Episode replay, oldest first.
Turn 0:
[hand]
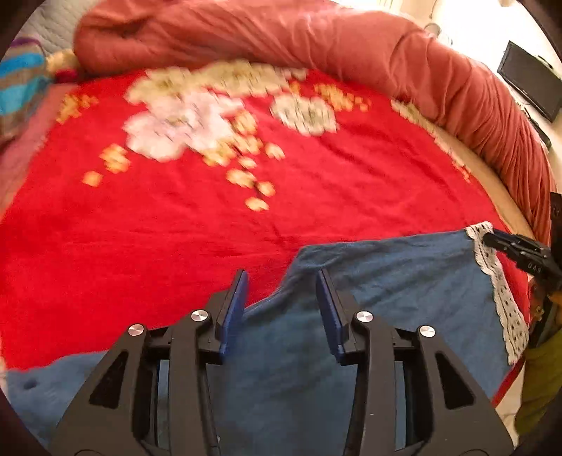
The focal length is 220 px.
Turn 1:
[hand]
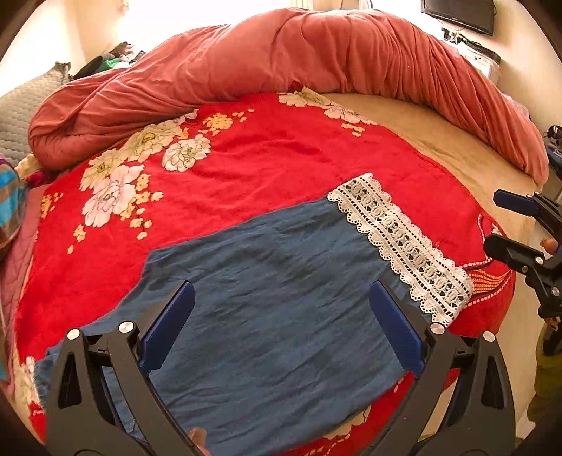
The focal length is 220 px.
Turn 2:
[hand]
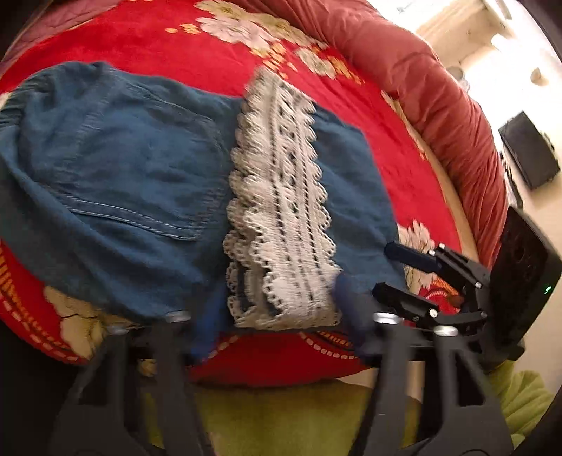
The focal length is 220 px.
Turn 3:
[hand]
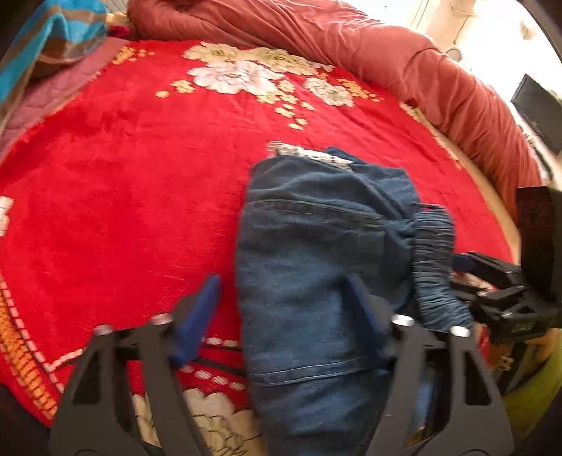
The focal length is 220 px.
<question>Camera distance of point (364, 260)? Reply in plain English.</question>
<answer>The depth is 4.5 in.</answer>
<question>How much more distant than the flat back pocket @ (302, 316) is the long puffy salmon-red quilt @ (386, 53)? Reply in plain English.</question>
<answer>It's 12.5 in farther away.</answer>
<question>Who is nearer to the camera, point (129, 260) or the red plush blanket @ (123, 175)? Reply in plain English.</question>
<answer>Point (129, 260), it seems.</answer>
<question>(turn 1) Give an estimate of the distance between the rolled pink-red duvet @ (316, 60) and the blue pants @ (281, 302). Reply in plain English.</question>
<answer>Estimated: 24.8 in.</answer>
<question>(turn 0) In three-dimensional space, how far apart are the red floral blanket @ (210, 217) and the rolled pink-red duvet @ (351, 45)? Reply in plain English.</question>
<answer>Straight line: 19.5 in.</answer>
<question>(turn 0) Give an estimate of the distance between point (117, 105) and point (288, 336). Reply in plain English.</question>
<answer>About 15.7 in, straight-line.</answer>
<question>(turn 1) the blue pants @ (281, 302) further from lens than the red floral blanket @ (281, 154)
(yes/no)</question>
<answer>no</answer>
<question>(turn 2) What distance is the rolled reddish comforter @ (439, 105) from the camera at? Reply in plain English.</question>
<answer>20.1 in.</answer>
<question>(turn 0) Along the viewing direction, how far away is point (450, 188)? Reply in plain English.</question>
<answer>Close to 10.4 in.</answer>
